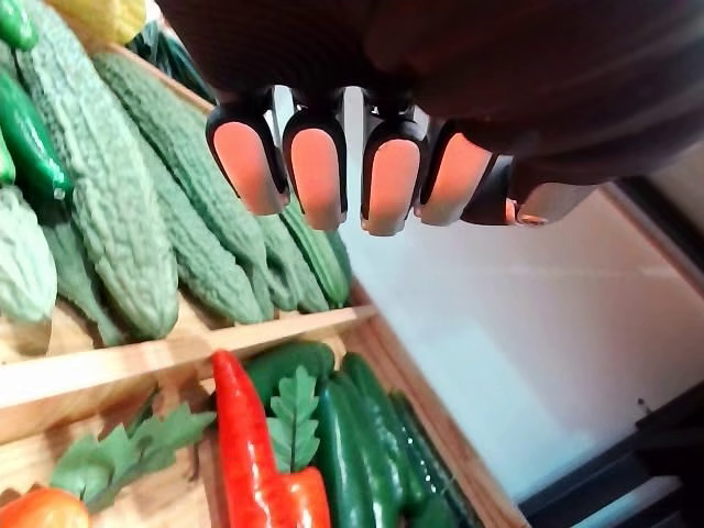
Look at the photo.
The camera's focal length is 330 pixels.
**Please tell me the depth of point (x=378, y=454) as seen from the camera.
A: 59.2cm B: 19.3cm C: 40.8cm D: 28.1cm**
D: 28.1cm

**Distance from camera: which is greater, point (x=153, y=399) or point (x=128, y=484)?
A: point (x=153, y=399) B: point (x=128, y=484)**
A: point (x=153, y=399)

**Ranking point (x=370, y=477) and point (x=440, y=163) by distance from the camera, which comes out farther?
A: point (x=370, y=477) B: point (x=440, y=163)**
A: point (x=370, y=477)

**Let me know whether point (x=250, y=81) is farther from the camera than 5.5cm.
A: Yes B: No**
A: Yes

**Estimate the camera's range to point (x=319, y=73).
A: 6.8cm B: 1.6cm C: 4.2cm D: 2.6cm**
A: 6.8cm

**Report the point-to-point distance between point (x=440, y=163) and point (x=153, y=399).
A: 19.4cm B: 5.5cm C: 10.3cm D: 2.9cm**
A: 19.4cm

